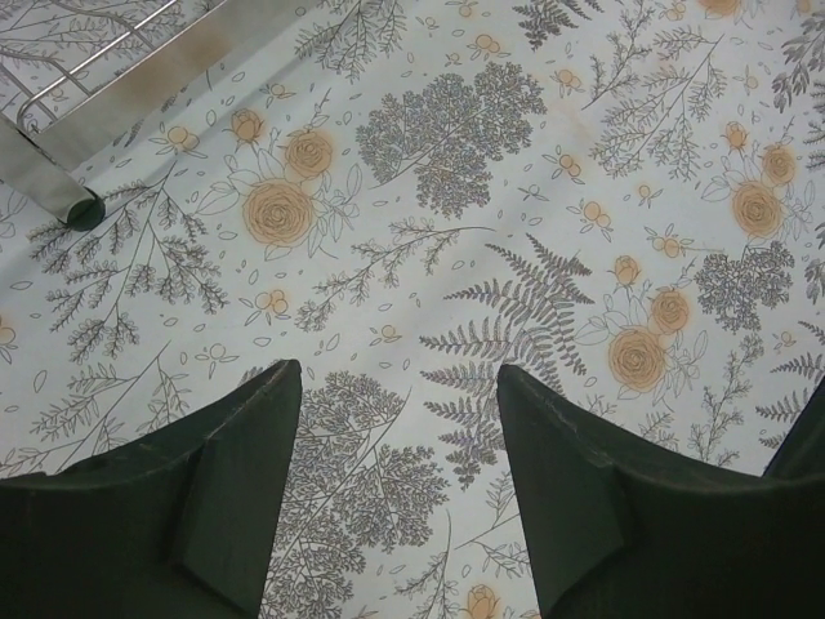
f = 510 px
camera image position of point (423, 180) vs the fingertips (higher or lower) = Higher.
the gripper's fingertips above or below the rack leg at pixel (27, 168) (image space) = Below.
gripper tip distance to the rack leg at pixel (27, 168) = 18.7 centimeters.
